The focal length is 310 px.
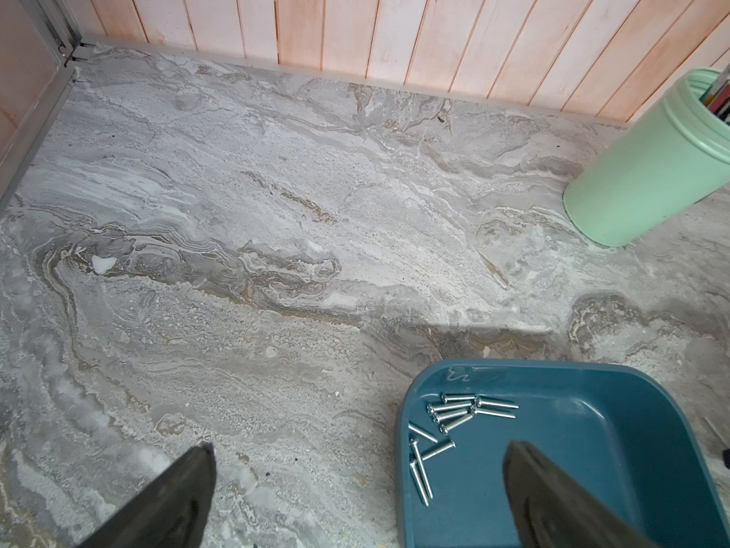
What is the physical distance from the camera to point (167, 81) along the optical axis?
1.284 ft

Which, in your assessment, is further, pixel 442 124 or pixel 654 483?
pixel 442 124

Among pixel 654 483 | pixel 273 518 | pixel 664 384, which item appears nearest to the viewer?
pixel 273 518

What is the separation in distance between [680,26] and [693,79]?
0.764ft

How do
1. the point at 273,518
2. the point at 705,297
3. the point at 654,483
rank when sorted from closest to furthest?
the point at 273,518
the point at 654,483
the point at 705,297

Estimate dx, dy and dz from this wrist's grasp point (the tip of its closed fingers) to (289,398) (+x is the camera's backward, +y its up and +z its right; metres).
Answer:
(-0.170, -0.050, -0.064)

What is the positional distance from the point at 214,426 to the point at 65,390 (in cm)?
12.0

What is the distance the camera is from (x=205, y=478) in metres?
0.09

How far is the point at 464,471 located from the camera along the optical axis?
26.2 centimetres

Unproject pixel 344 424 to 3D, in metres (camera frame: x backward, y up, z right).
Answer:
(-0.263, -0.122, -0.018)

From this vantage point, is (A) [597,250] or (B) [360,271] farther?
(A) [597,250]

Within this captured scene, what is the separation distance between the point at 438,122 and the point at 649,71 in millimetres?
354

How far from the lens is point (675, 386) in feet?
1.09

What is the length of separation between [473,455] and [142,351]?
300 mm

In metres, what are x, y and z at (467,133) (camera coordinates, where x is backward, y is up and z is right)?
(-0.444, 0.187, 0.146)

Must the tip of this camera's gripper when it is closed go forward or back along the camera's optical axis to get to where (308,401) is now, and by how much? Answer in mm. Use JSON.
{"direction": "forward", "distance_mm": 171}

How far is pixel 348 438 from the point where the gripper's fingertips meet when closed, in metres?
0.18

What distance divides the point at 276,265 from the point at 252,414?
0.13 metres

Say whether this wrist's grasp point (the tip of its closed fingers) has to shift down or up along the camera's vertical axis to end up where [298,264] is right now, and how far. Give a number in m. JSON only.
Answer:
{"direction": "up", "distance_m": 0.061}

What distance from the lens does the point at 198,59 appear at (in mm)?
418

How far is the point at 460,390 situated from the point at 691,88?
333mm

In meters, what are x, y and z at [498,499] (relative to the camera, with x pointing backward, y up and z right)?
(-0.257, -0.178, 0.112)

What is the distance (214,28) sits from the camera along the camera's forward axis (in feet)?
1.40

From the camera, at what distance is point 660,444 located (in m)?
0.26

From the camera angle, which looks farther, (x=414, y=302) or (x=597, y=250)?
(x=597, y=250)

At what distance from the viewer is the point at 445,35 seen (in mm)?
443

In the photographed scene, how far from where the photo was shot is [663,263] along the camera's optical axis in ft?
1.33
